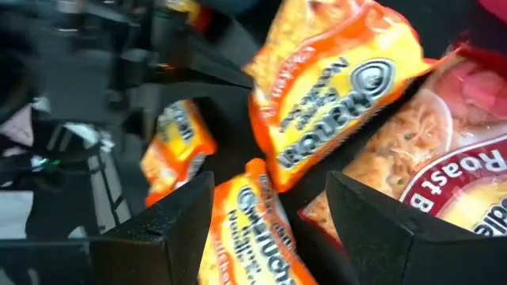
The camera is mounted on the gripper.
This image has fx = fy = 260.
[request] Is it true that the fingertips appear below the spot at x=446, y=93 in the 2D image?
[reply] yes
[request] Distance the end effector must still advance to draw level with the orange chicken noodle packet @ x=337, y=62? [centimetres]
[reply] roughly 7.2 cm
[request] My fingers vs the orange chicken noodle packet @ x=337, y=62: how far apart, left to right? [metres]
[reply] right by 0.042 m
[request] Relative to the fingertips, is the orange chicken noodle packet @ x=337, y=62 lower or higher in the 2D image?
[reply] higher
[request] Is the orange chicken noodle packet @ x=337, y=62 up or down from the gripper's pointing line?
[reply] up
